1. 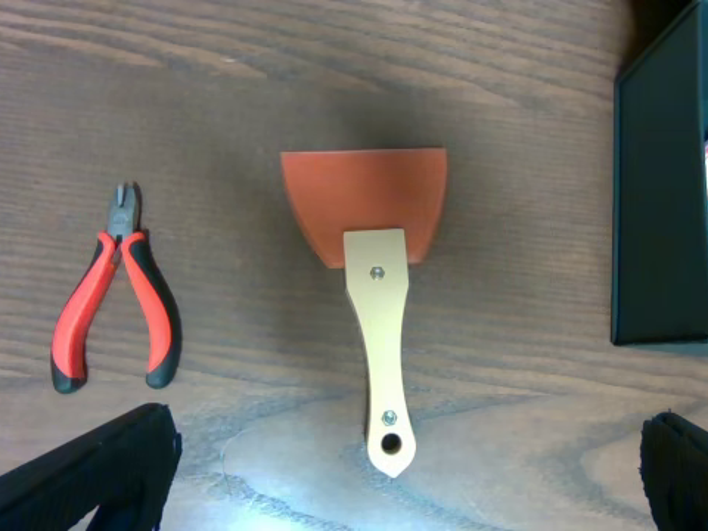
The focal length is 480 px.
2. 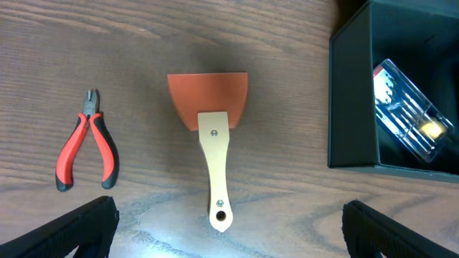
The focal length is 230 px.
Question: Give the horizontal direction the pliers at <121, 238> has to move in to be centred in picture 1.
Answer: right

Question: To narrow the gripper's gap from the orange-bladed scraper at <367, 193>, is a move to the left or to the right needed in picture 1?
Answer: left

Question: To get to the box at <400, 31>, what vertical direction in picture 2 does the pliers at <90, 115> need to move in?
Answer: up

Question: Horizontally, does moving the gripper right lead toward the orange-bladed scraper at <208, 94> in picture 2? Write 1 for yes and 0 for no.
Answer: 0

